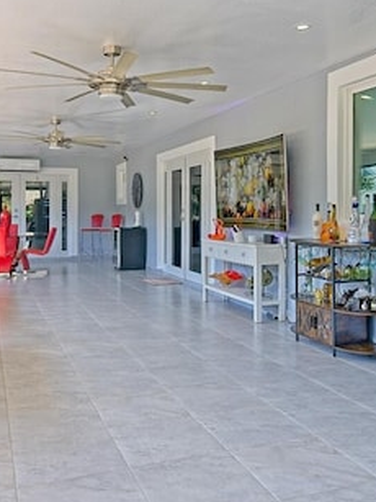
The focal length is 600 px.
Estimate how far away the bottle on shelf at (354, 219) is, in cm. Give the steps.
Edge pixels: (355, 197), (354, 242)
True span ~ 36.6 cm
Span in the image = sqrt((355 - 354)**2 + (242 - 197)**2) = 45 px
Distance = focal length * true span / span in the image = 600 * 36.6 / 45 = 488.0 cm
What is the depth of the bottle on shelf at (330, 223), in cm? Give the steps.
Edge pixels: (331, 203), (334, 242)
True span ~ 32.0 cm
Span in the image = sqrt((334 - 331)**2 + (242 - 203)**2) = 39 px
Distance = focal length * true span / span in the image = 600 * 32.0 / 39 = 492.3 cm
